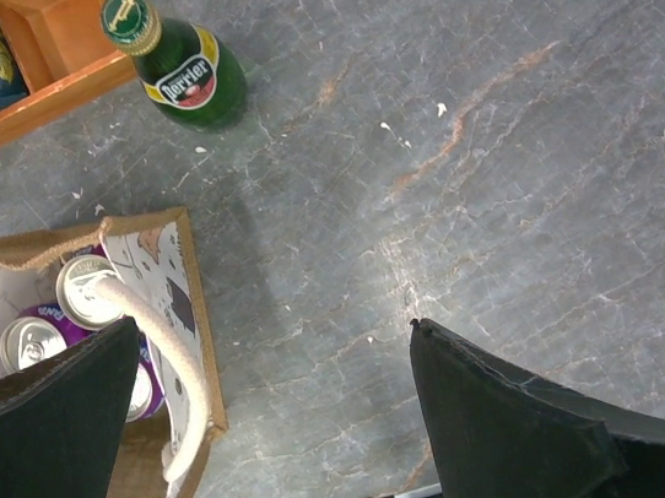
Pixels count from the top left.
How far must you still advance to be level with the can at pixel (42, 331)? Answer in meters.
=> 0.11 m
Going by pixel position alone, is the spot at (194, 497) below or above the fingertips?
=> below
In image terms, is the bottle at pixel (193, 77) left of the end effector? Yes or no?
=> yes
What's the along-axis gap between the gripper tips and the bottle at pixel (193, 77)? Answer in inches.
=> 8 in
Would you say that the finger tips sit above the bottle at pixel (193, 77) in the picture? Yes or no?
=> no
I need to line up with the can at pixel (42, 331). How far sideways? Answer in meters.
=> left: 0.17 m
